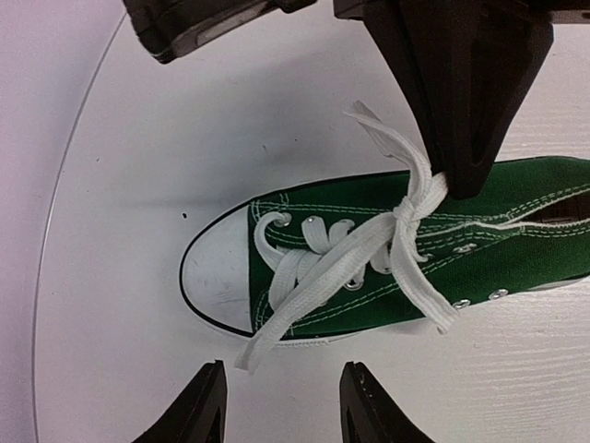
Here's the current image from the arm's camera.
Q1. the camera and point (261, 167) less than 17 centimetres apart? Reply YES or NO.
A1. NO

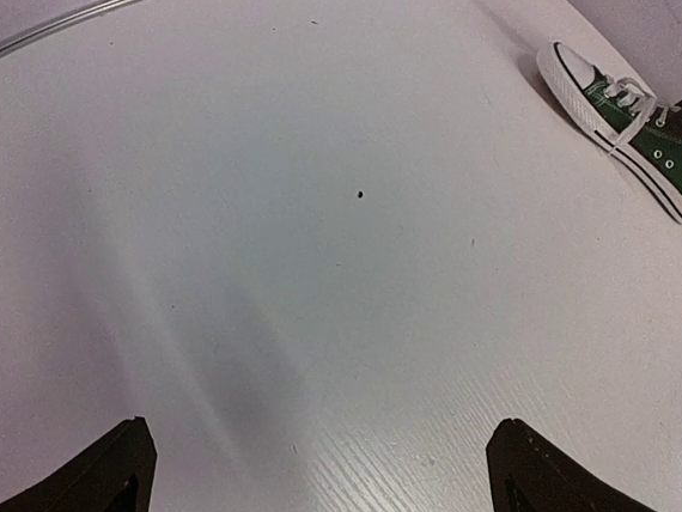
Q2. the camera and point (178, 239) less than 17 centimetres apart? Reply YES or NO.
A2. NO

